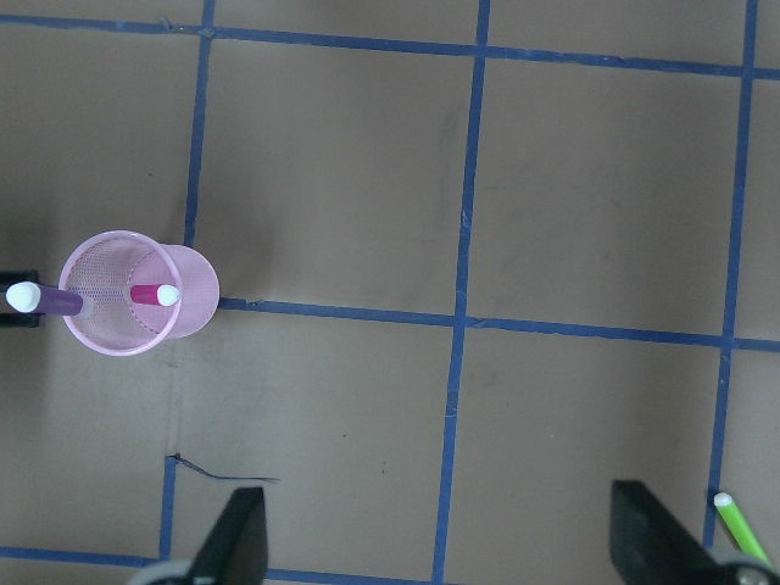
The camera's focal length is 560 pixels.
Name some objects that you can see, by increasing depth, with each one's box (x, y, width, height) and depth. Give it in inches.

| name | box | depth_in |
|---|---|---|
| pink marker | [130, 284, 50, 23] | 16.4 |
| pink mesh cup | [58, 230, 161, 126] | 17.4 |
| green marker | [714, 492, 57, 75] | 19.5 |

